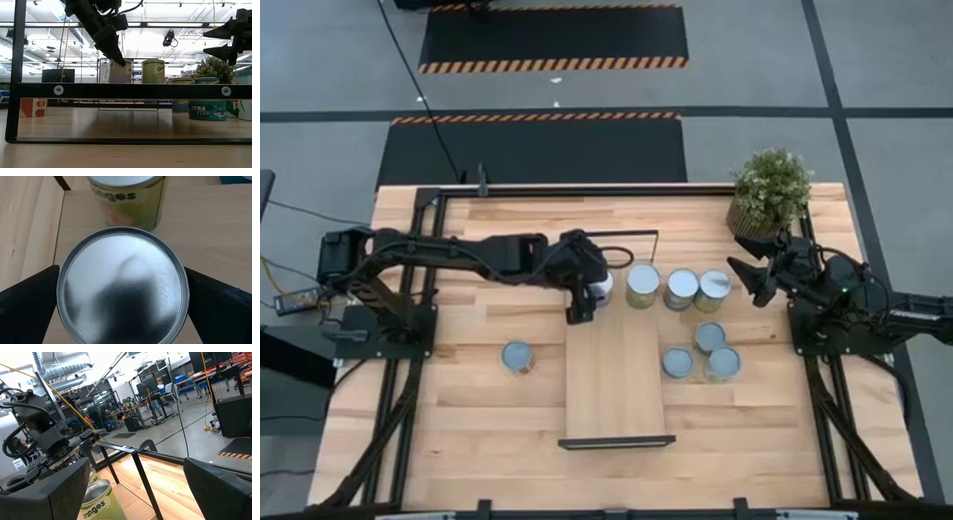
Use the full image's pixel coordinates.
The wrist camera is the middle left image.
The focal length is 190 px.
Distance from the fingertips to the silver-lidded can seen at x=121, y=284: 1.6 cm.
